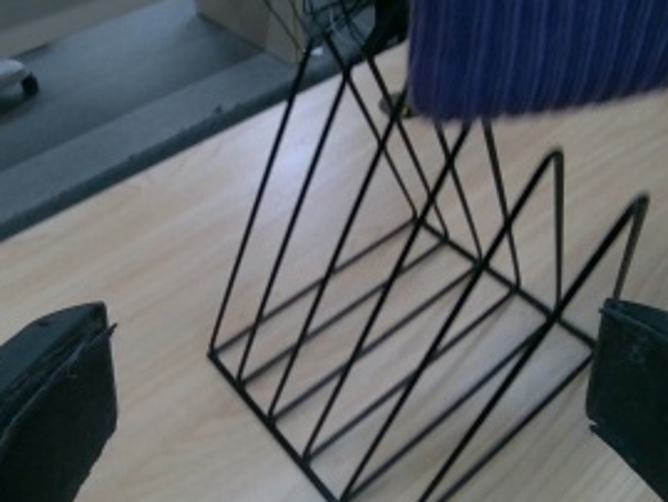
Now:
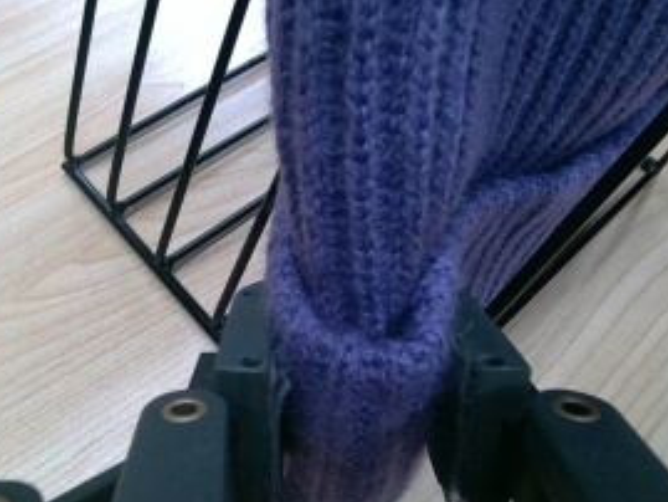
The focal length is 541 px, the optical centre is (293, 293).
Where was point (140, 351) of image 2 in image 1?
[257, 475]
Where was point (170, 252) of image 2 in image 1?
[275, 411]
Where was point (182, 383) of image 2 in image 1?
[283, 496]
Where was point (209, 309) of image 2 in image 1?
[298, 448]
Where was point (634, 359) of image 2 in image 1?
[578, 486]
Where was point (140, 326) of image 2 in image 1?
[256, 459]
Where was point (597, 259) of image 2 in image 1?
[555, 415]
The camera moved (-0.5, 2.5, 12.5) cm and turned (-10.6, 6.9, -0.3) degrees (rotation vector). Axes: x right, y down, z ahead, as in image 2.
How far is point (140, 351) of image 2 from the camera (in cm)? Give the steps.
Same point in image 1: (257, 475)
Lens distortion: small
With the camera's turn undone = (257, 475) rotated by (10.6, -6.9, 0.3) degrees = (193, 370)
Parallax in x = 193 - 140 = 53 px
Pixels from centre = 193 - 293 = -100 px
Depth = (focal length * move right - pixels from centre * move ahead) / parallax = (541 * (-0.5) - (-100) * 12.5) / 53 = (-270.5 - (-1250)) / 53 = 979.5 / 53 = 18.5 cm
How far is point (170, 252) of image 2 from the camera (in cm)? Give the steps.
Same point in image 1: (275, 411)
Lens distortion: small
With the camera's turn undone = (275, 411) rotated by (10.6, -6.9, 0.3) degrees = (210, 309)
Parallax in y = 309 - 252 = 57 px
Pixels from centre = 309 - 293 = 16 px
Depth = (focal length * move down - pixels from centre * move ahead) / parallax = (541 * 2.5 - 16 * 12.5) / 57 = (1352.5 - 200) / 57 = 1152.5 / 57 = 20.2 cm
